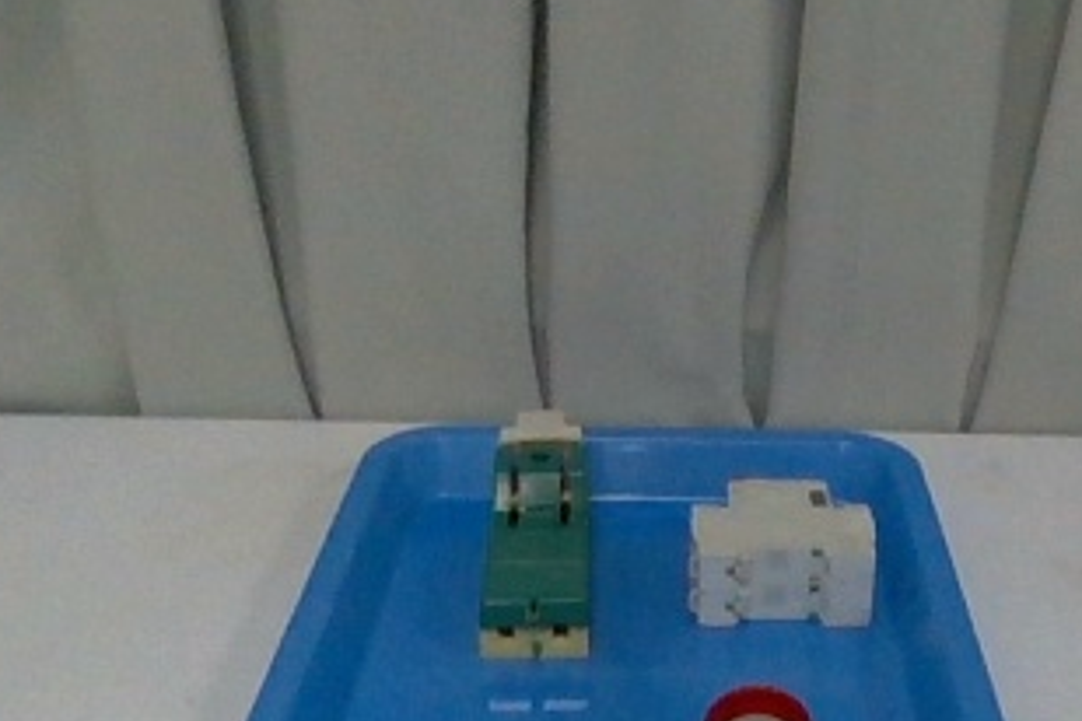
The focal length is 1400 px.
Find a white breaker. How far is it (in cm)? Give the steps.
Position in the image: (789, 551)
Edge pixels: (691, 553), (873, 553)
Size in the image = 873 - 691 = 182 px
Physical size ~ 7.5 cm
Depth = focal length * physical size / size in the image = 1400 * 7.5 / 182 = 57.7 cm
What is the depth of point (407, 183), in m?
0.668
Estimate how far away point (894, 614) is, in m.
0.592
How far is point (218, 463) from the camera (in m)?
0.714
